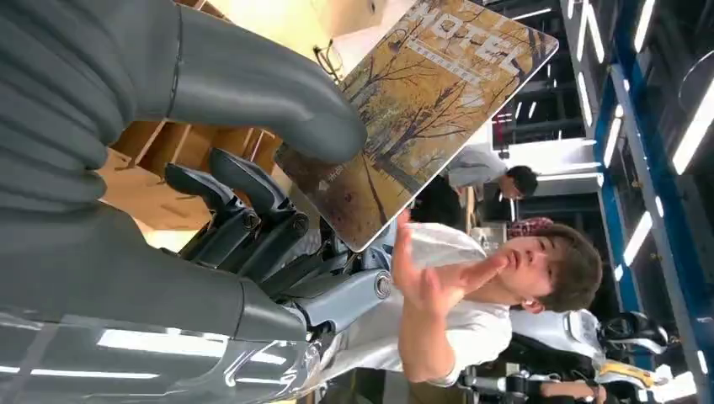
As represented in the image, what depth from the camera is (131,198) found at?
33.8cm

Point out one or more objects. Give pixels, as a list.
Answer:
- card (422, 109)

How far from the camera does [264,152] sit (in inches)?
14.46

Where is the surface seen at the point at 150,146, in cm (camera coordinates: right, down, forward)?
(-18.7, -5.3, 32.7)

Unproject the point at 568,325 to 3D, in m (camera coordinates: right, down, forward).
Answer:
(1.017, 0.582, 1.741)

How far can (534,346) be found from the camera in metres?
1.77

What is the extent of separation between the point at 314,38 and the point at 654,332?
6.224 ft

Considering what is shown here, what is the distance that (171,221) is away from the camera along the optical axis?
0.37 meters

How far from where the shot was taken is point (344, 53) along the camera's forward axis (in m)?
0.79

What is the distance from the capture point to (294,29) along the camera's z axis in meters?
0.67

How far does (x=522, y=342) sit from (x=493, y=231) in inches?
44.32

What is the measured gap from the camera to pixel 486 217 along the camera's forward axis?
2.92 meters

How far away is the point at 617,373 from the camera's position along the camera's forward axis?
5.250 feet
